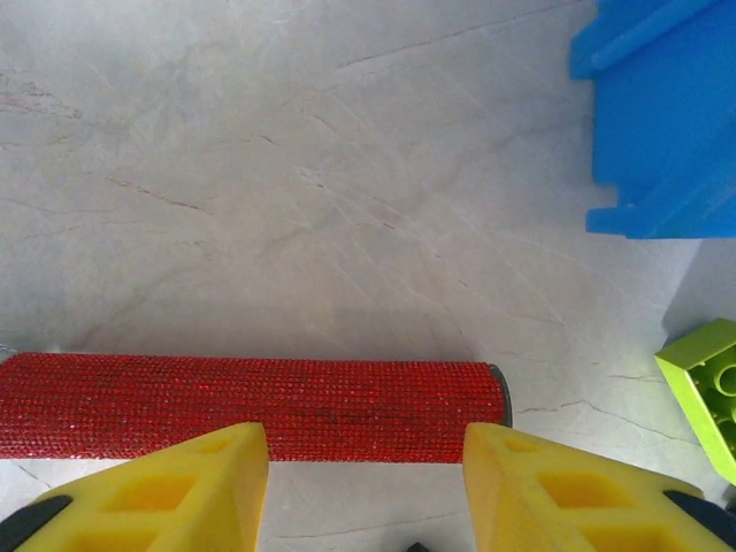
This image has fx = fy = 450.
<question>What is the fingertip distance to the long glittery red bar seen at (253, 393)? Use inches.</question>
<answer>About 3.2 in straight-line.</answer>
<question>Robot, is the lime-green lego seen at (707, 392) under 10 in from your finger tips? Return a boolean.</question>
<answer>true</answer>
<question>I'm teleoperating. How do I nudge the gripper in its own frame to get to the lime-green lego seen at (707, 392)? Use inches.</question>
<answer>In the gripper frame, the offset from the fingertips to the lime-green lego seen at (707, 392) is 5.4 in to the right, 1.9 in down and 2.8 in forward.</answer>
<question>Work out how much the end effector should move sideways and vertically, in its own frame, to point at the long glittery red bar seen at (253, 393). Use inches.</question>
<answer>Move 1.6 in to the left and 1.5 in down.</answer>
